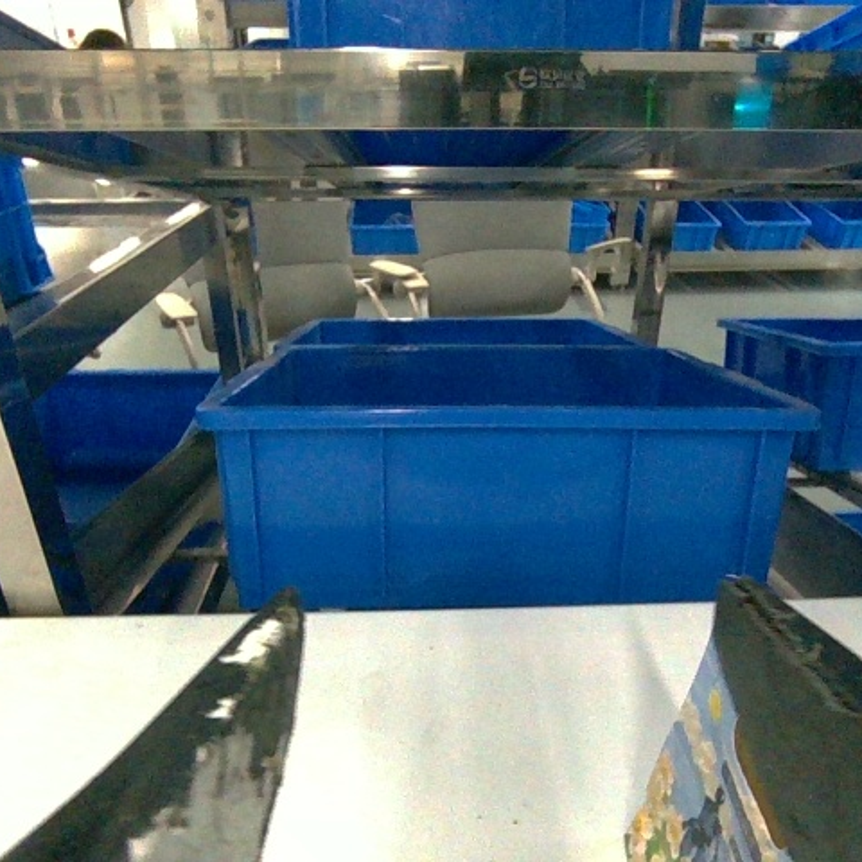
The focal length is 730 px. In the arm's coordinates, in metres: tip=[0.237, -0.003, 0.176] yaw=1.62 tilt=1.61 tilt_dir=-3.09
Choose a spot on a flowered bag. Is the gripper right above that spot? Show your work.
Flowered bag: pixel (690, 791)
Going straight down, the gripper lands: below the image
Error right in the image ~ 0.088 m
Error up in the image ~ 0.116 m
Image right, in the arm's axes = (cos(yaw), sin(yaw)) = (cos(1.62), sin(1.62)) = (-0.049, 0.999)
Image up, in the arm's axes = (-sin(yaw), cos(yaw)) = (-0.999, -0.049)
Move = error right * image right + error up * image up = 0.088 * (-0.049, 0.999) + 0.116 * (-0.999, -0.049) = (-0.120, 0.082) m
New position = tip + move = (0.237, -0.003) + (-0.120, 0.082) = (0.117, 0.079) m
Length of the move = sqrt((-0.120)**2 + 0.082**2) = 0.145 m
Lined up (within 0.02 m)? 0.145 >= 0.02, so no
